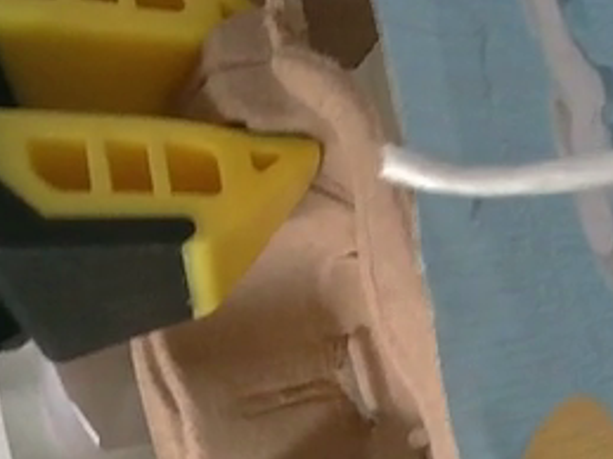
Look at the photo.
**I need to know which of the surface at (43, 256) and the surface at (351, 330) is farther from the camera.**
the surface at (351, 330)

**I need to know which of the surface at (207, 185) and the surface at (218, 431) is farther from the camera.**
the surface at (218, 431)

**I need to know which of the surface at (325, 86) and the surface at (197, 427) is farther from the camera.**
the surface at (197, 427)

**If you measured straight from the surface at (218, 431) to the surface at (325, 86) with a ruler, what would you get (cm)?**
~8.9 cm

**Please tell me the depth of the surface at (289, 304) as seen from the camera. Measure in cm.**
~21.1 cm

